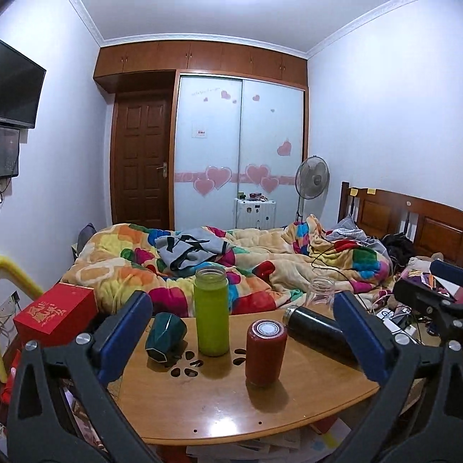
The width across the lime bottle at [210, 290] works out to 6.1 centimetres.
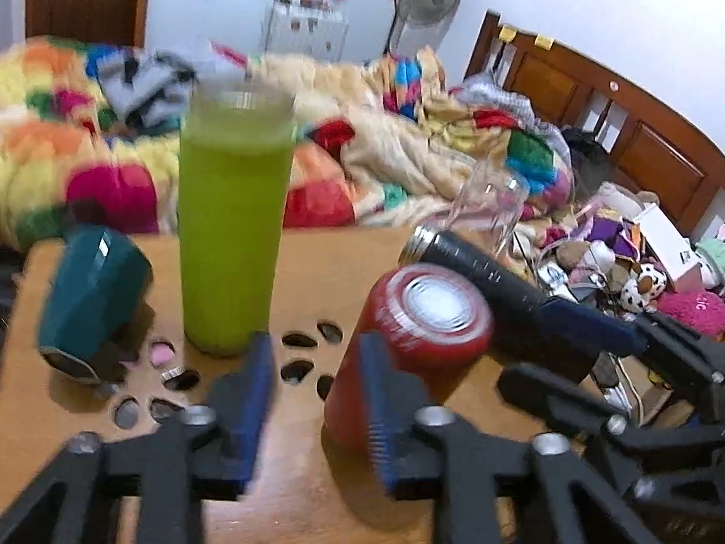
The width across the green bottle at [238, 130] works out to 5.9 centimetres.
